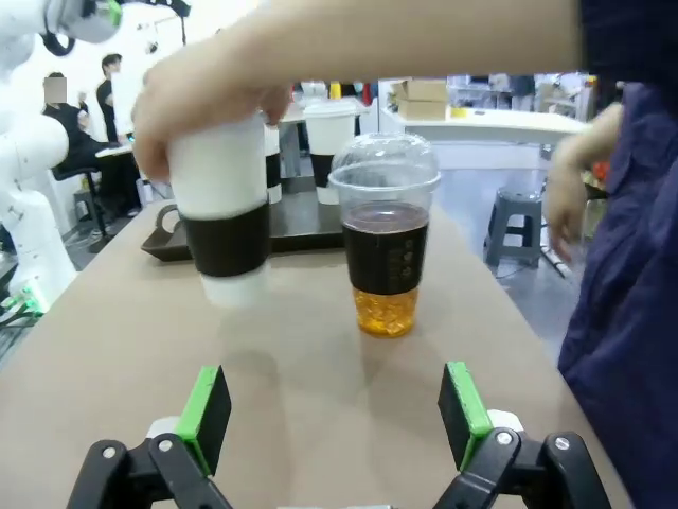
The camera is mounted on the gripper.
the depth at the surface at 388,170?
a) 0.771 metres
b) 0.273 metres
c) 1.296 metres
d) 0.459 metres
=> b) 0.273 metres
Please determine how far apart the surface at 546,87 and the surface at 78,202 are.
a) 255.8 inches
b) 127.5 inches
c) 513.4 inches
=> a) 255.8 inches
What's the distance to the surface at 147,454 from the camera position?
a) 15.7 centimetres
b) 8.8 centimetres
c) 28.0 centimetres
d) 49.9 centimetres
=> b) 8.8 centimetres
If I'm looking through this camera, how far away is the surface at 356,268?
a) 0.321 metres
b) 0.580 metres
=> a) 0.321 metres
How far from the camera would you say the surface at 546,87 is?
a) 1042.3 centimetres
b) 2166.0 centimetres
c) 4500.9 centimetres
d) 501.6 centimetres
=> d) 501.6 centimetres
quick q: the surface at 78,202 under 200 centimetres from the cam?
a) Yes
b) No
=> b) No
